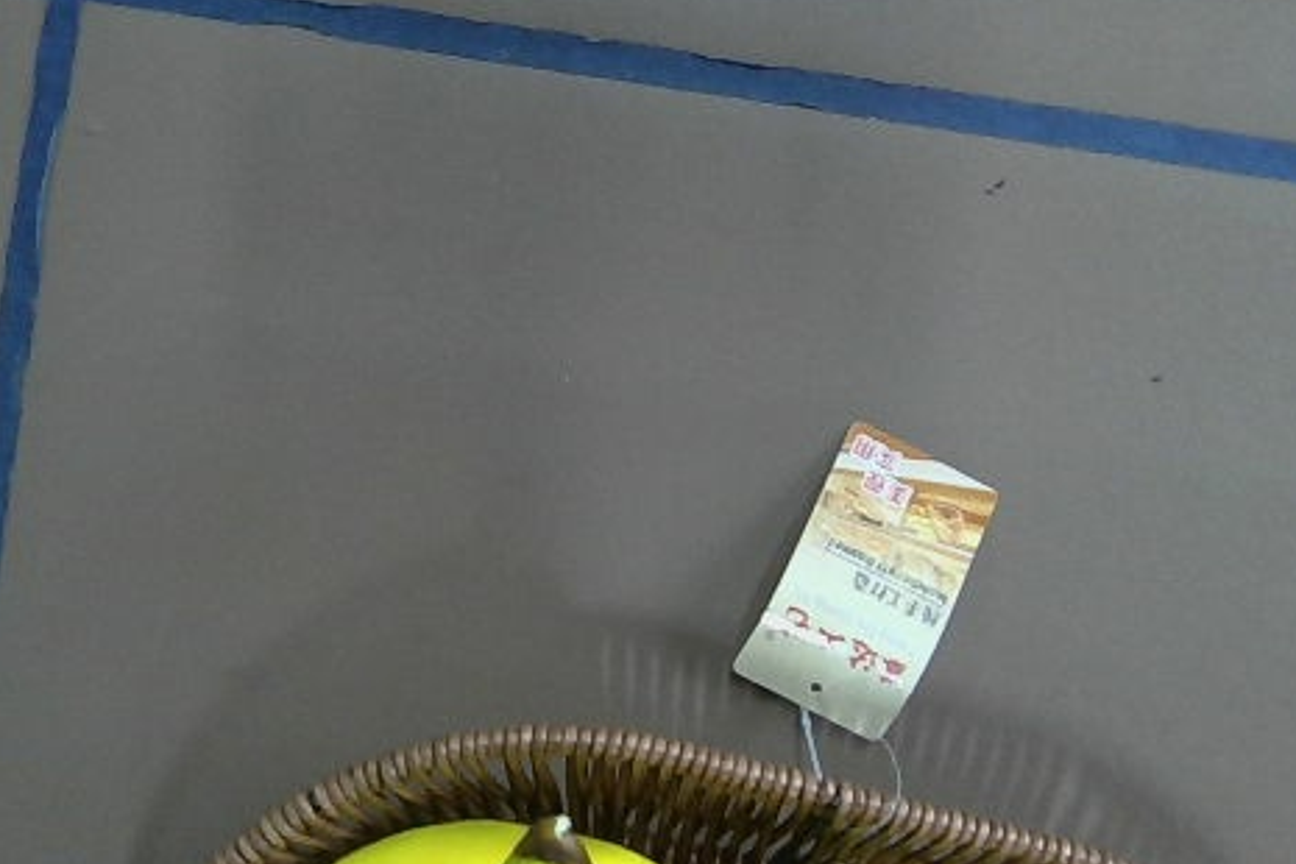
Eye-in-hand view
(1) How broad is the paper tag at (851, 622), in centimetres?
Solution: ~4.1cm.
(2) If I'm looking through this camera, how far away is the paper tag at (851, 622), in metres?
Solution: ~0.323m.
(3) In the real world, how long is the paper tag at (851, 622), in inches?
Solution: ~2.8in.
